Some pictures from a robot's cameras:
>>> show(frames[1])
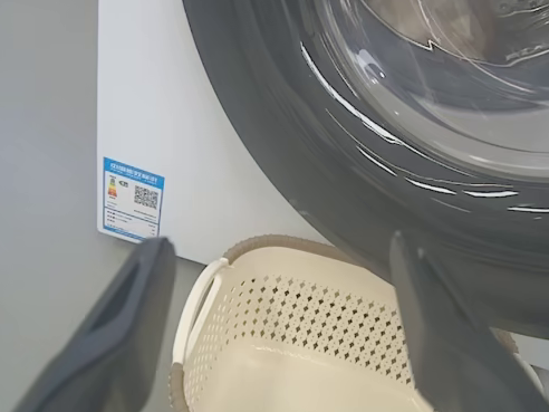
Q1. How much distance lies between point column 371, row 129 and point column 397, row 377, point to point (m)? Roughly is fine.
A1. About 0.30 meters

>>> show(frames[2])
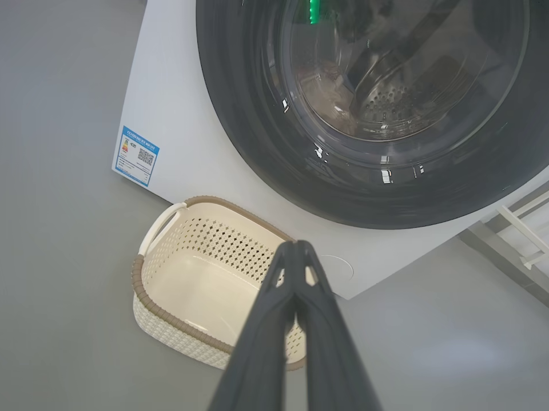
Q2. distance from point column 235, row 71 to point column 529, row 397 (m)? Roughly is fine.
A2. About 1.27 meters

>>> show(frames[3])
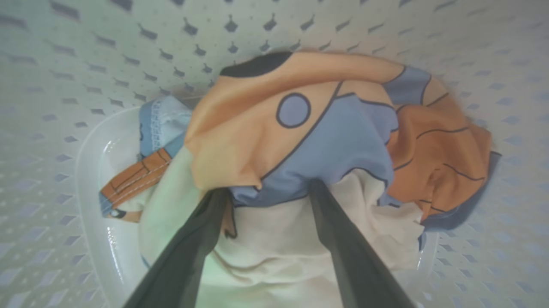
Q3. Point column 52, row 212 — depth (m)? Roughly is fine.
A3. About 0.09 meters

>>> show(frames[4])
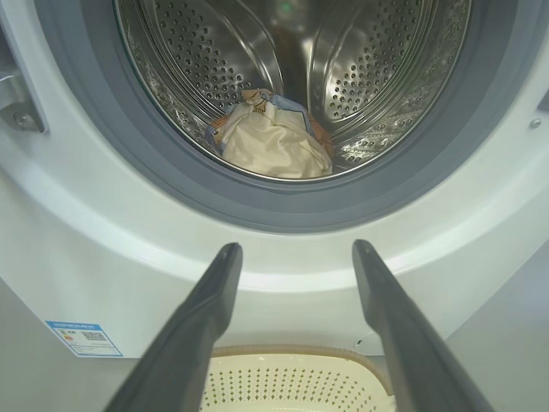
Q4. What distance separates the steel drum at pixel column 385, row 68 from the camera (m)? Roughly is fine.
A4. About 0.47 meters

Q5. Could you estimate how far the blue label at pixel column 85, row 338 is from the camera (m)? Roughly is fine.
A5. About 0.39 meters

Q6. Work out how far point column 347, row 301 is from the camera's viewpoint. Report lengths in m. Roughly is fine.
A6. About 0.33 meters

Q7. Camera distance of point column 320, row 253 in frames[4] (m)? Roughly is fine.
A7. About 0.30 meters

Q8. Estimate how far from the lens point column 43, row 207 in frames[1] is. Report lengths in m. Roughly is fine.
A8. About 0.65 meters

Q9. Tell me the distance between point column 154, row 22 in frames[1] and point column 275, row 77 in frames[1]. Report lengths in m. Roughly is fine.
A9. About 0.11 meters

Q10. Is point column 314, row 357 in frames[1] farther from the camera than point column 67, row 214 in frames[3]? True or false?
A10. True

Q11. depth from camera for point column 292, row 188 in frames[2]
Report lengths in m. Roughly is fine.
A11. About 0.42 meters

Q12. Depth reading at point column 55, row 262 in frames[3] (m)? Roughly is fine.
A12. About 0.10 meters

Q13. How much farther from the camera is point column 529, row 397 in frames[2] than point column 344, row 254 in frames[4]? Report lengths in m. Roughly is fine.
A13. 0.49 meters

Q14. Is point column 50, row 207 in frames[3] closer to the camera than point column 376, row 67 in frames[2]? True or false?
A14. True

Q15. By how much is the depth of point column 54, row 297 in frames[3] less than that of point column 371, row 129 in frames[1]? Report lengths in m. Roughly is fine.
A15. 0.32 meters

